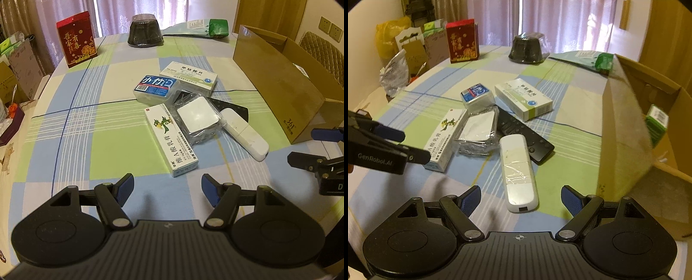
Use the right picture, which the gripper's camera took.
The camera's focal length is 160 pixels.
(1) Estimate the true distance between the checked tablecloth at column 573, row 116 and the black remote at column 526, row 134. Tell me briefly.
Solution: That's roughly 0.123 metres.
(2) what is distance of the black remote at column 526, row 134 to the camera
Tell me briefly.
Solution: About 0.254 metres.
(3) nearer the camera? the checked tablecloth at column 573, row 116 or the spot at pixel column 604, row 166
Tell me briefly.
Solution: Looks like the spot at pixel column 604, row 166.
